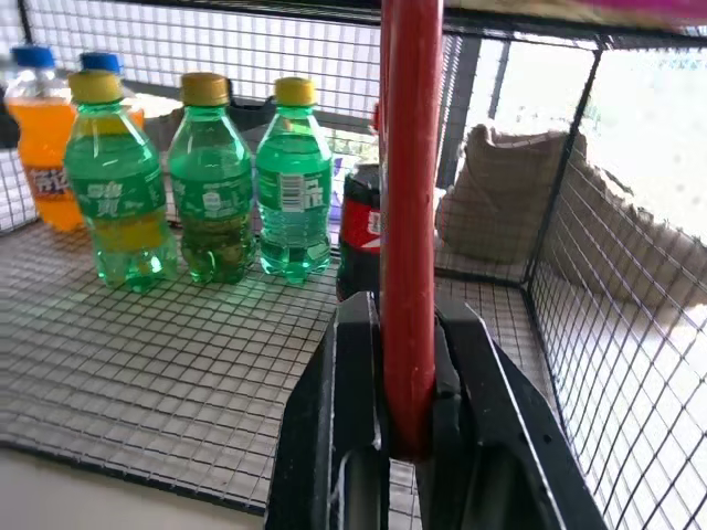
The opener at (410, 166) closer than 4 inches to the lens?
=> yes
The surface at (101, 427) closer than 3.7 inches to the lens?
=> no
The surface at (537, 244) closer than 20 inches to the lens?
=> yes
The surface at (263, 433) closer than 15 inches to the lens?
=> yes
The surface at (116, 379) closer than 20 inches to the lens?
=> yes
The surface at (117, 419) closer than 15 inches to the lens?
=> yes
